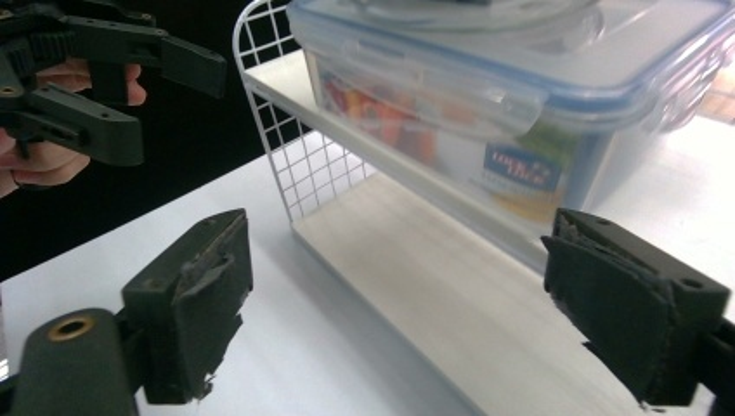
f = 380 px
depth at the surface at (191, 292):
0.068 m
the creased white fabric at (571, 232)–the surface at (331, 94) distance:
creased white fabric not visible
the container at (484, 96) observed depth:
0.137 m
